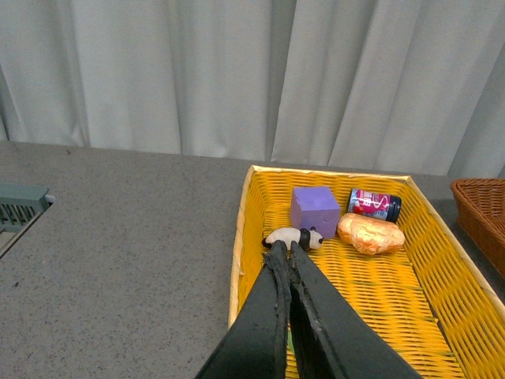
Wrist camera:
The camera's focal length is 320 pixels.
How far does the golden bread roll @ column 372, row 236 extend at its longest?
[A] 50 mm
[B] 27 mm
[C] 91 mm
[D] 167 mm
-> C
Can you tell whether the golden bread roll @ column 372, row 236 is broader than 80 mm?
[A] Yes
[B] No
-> B
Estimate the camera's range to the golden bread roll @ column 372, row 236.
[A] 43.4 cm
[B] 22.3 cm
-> A
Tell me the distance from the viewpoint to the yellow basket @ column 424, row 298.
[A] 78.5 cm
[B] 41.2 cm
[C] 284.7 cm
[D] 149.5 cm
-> B
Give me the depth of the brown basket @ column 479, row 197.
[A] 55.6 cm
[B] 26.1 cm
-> A
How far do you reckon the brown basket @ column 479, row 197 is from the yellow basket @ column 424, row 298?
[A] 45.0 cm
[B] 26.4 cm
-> B
